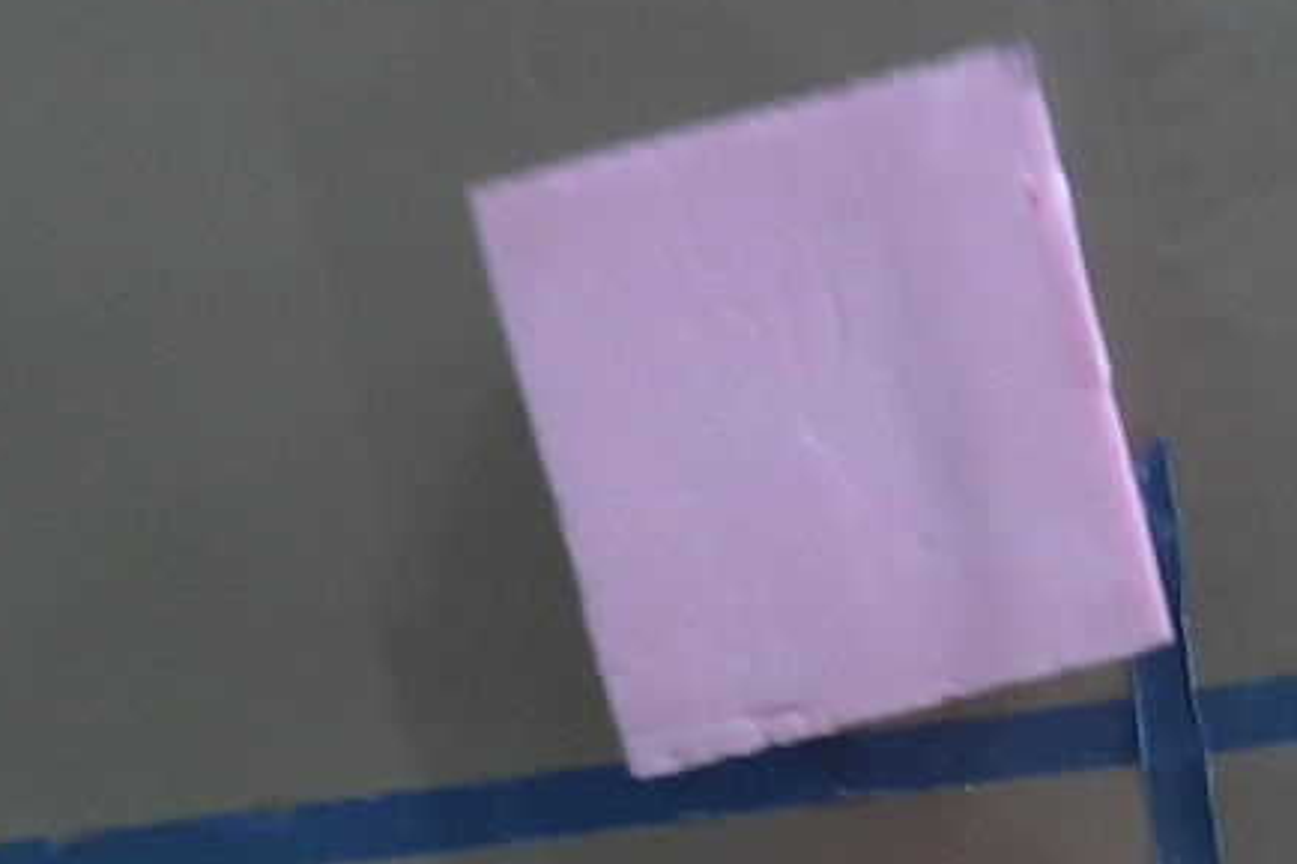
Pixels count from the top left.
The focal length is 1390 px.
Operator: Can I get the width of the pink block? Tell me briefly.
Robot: A gripper closing on the pink block needs an opening of about 60 millimeters.
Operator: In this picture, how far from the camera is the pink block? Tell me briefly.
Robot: The pink block lies at roughly 147 millimeters from the camera.
